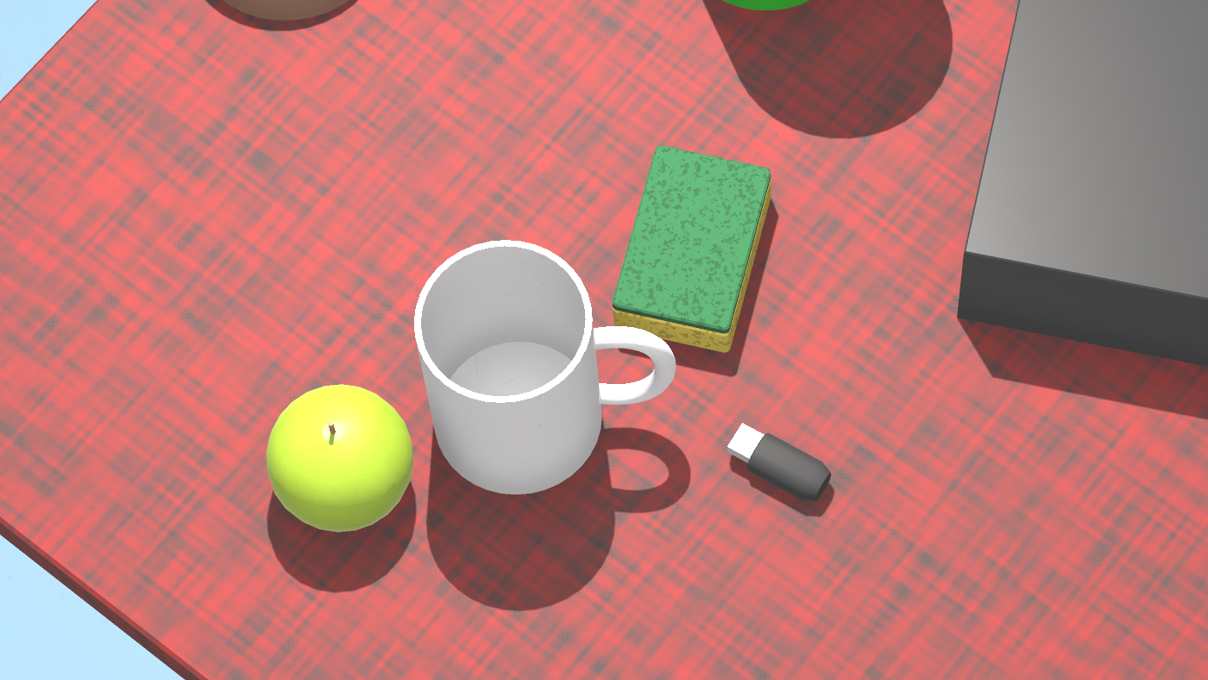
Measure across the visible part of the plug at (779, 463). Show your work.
Real size ≈ 5.0 cm
Opposite edges: (733, 438), (824, 488)
Size in pixels = sqrt((824 - 733)^2 + (488 - 438)^2) = 104 px
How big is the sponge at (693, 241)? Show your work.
Real size ≈ 9.3 cm
Opposite edges: (667, 339), (716, 157)
Size in pixels = sqrt((716 - 667)^2 + (339 - 157)^2) = 188 px
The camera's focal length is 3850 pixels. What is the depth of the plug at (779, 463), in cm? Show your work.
Distance = focal length * real size / size in pixels = 3850 * 5.0 / 104 = 185.1 cm
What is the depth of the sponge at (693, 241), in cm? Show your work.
Distance = focal length * real size / size in pixels = 3850 * 9.3 / 188 = 190.5 cm
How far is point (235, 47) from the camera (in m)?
1.935
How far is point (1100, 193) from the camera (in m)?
1.800
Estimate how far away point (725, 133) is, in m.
1.904
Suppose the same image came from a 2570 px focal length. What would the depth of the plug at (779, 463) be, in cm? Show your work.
Distance = focal length * real size / size in pixels = 2570 * 5.0 / 104 = 123.6 cm
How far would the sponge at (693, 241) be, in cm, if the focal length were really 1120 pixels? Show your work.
Distance = focal length * real size / size in pixels = 1120 * 9.3 / 188 = 55.4 cm
